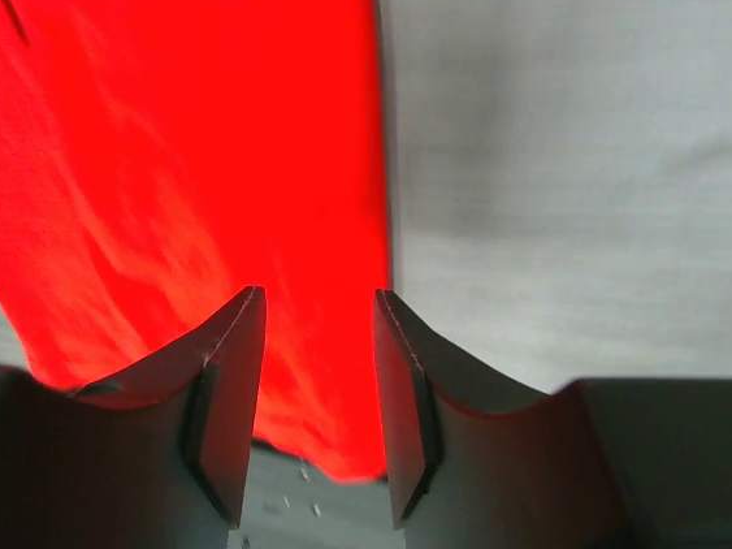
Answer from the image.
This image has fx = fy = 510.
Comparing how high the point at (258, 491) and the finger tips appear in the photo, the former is lower.
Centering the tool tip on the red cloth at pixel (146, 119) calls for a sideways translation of 6 cm to the left.
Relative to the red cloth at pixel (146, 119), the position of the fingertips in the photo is lower.
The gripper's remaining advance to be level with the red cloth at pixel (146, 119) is 7 cm.
